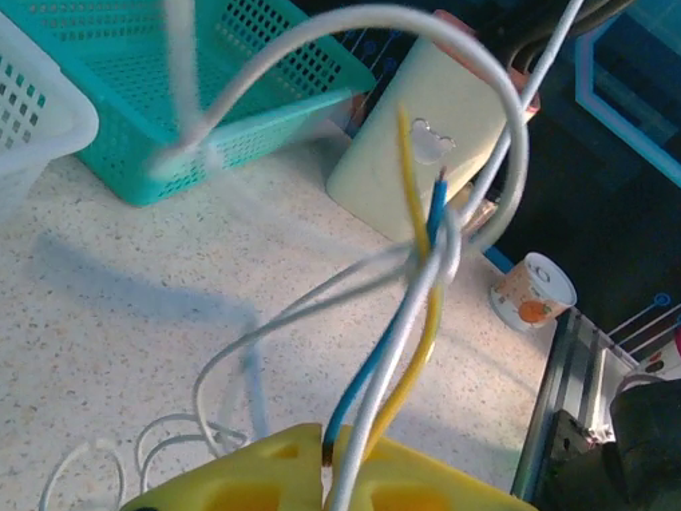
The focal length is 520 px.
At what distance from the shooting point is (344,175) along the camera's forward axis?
1.884 feet

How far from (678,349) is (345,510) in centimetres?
62.8

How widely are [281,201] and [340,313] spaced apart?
0.140 m

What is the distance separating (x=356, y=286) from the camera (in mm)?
510

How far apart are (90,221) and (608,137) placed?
569mm

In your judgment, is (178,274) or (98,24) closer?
(178,274)

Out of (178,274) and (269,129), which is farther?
(269,129)

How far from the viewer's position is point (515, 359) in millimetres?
572

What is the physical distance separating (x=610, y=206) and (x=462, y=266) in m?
0.199

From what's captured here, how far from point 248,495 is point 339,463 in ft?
0.047

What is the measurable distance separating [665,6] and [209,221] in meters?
0.520

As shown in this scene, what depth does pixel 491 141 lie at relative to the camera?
50.2cm

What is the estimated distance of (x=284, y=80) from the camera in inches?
25.32

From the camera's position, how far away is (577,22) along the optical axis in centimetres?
48.5

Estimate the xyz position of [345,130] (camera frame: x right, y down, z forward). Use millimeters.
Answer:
(7, -173, 725)

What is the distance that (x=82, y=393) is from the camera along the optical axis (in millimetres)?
308

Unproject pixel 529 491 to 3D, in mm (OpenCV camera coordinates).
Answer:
(162, 203, 449)

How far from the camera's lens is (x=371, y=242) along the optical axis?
0.573 meters

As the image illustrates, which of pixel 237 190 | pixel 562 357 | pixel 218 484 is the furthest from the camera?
pixel 562 357

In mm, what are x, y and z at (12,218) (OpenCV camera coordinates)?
(-234, -26, 360)

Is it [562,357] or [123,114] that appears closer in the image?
[123,114]

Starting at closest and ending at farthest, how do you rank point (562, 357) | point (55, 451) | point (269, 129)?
1. point (55, 451)
2. point (269, 129)
3. point (562, 357)

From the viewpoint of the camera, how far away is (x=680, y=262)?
2.103 feet
